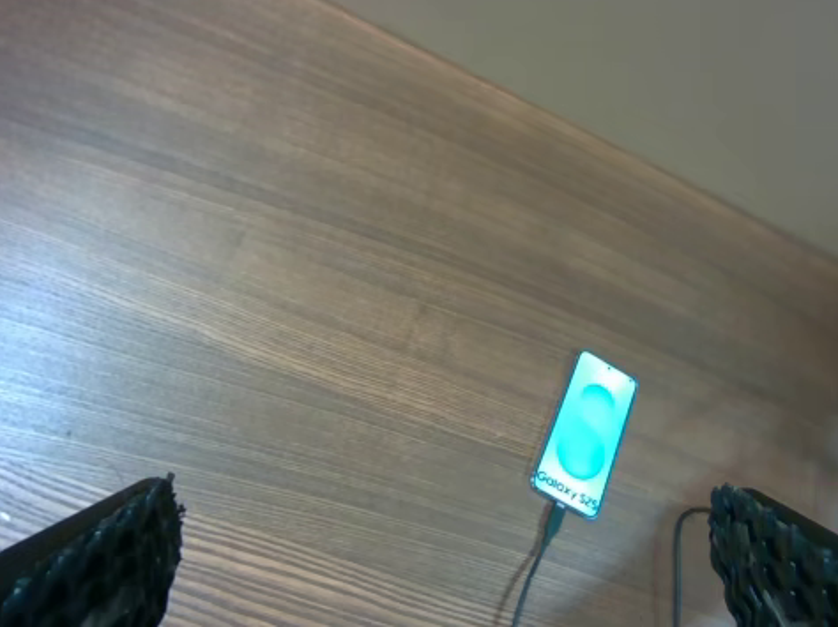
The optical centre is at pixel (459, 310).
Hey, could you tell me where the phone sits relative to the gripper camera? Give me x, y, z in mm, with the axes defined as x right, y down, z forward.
[119, 120, 538]

